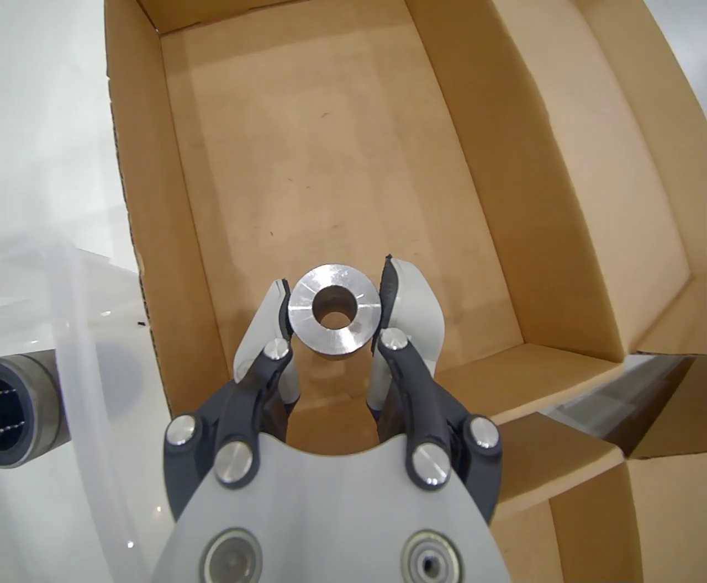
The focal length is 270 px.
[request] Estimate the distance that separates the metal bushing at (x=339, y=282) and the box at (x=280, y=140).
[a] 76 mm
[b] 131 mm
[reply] b
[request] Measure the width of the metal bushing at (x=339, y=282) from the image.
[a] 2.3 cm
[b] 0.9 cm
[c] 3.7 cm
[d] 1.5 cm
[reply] c
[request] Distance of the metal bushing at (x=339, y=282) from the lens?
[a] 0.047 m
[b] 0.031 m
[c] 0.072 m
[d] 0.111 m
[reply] d
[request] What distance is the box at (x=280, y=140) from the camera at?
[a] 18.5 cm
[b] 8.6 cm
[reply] a
